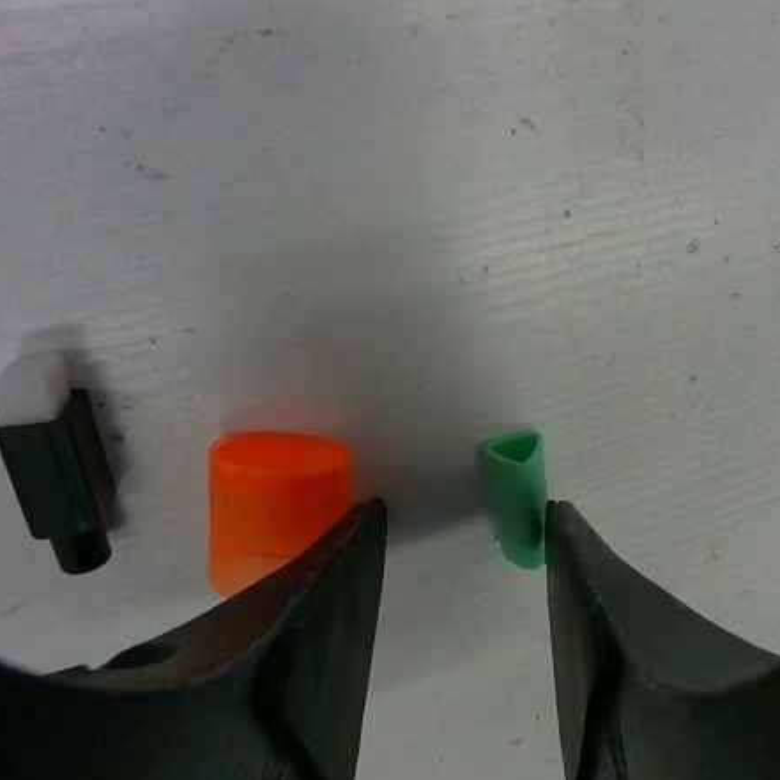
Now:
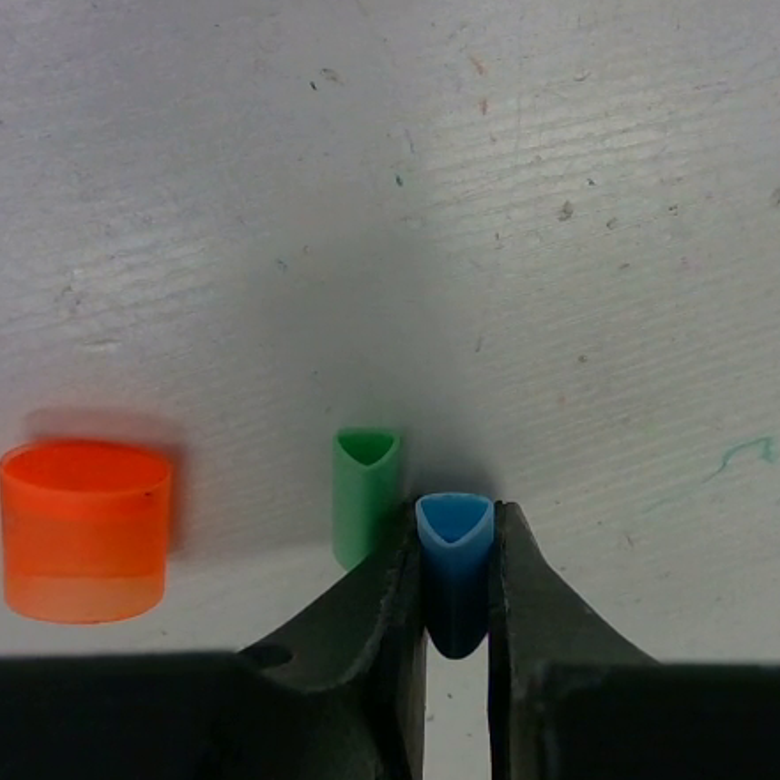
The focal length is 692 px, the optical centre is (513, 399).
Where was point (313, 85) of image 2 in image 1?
[513, 131]
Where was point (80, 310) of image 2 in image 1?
[290, 314]
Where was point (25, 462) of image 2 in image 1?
[233, 448]
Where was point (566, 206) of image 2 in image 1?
[695, 241]
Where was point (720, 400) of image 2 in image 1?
out of view
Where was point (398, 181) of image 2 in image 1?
[567, 213]
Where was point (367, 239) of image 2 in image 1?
[534, 262]
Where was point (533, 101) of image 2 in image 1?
[678, 153]
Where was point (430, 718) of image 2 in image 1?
[516, 742]
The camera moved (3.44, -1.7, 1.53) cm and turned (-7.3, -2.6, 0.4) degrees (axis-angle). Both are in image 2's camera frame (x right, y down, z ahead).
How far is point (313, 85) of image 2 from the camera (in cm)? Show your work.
Match in image 1: (513, 131)
Lens distortion: small
Without the rotation = (513, 131) rotated by (7.3, 2.6, -0.4) degrees = (543, 23)
Disparity in x = 543 - 313 = 230 px
Pixels from centre = 543 - 513 = 30 px
Depth = (focal length · move right - pixels from centre · move ahead) / disparity = (692 · 3.44 - 30 · 1.53) / 230 = (2380.48 - 45.9) / 230 = 2334.58 / 230 = 10.2 cm
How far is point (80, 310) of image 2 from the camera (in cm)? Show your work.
Match in image 1: (290, 314)
Lens distortion: small
Without the rotation = (290, 314) rotated by (7.3, 2.6, -0.4) degrees = (318, 226)
Disparity in x = 318 - 80 = 238 px
Pixels from centre = 318 - 513 = -195 px
Depth = (focal length · move right - pixels from centre · move ahead) / disparity = (692 · 3.44 - (-195) · 1.53) / 238 = (2380.48 - (-298.35)) / 238 = 2678.83 / 238 = 11.3 cm
